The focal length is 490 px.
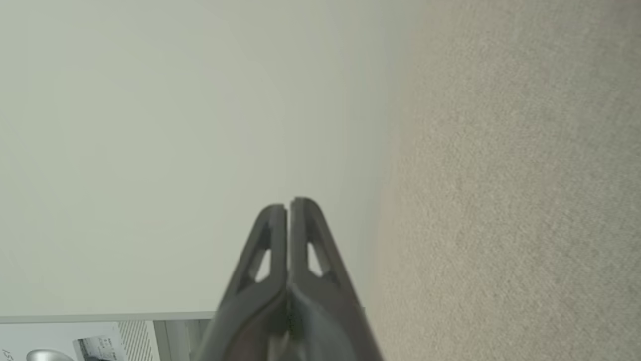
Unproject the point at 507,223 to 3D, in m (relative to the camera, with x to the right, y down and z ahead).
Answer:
(0.093, 0.022, 0.253)

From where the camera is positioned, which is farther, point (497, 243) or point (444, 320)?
point (444, 320)

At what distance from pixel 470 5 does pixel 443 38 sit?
0.140 ft

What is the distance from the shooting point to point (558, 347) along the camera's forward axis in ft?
0.715

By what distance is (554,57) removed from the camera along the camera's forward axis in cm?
21.7

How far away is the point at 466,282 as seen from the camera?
303 millimetres

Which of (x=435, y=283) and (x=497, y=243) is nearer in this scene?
(x=497, y=243)

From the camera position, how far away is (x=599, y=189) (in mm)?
193

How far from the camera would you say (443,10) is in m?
0.341

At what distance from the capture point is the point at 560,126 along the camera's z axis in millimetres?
213

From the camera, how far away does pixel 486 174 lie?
0.274 m

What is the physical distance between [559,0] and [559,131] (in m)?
0.056

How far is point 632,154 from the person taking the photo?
177 millimetres

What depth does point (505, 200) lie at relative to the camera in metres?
0.255

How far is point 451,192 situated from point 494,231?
0.060 metres

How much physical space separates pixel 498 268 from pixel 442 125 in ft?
0.366

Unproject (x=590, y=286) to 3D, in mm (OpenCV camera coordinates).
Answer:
(105, 42, 198)

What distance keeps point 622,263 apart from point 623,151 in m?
0.040

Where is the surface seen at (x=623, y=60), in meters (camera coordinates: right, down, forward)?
(0.108, -0.043, 0.180)

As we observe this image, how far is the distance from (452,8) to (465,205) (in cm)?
12.9
